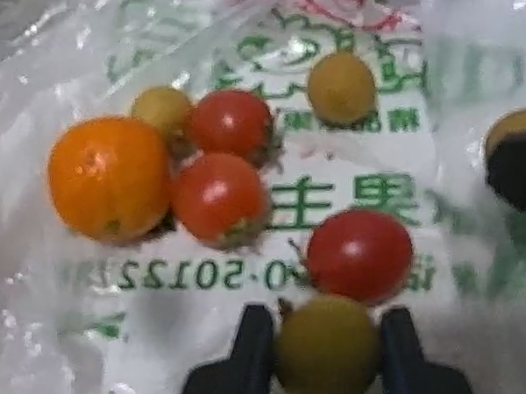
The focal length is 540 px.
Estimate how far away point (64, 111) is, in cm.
17.6
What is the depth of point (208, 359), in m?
0.143
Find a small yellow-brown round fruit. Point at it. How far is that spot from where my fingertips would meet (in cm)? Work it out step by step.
Where the fingertips would meet: pixel (321, 330), depth ≈ 13.1 cm
Small yellow-brown round fruit: pixel (337, 84), depth ≈ 17.8 cm
Ahead = object depth - fingertip depth = 17.8 - 13.1 = 4.7 cm
Right of the fingertips ≈ 0.6 cm
Down from the fingertips ≈ -7.0 cm
Distance = sqrt(ahead^2 + right^2 + down^2) = sqrt(4.7^2 + 0.6^2 + (-7.0)^2) = 8.5 cm
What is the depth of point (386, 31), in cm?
21.1
